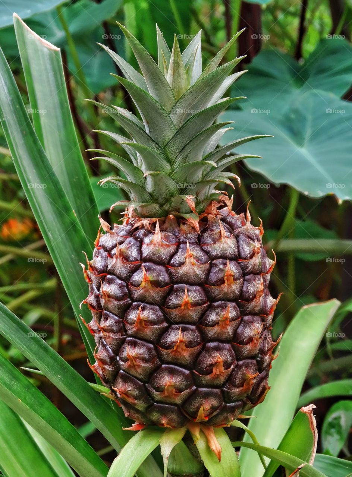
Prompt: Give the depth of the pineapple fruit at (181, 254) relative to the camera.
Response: 34.5 cm.

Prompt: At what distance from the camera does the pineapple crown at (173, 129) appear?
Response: 36.2 cm.

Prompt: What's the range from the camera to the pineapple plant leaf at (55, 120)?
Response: 43.0 cm.

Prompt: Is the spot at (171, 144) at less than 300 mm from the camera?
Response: No.

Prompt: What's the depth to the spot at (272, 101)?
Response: 61.6 cm.

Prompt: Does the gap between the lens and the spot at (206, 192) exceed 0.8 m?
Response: No.

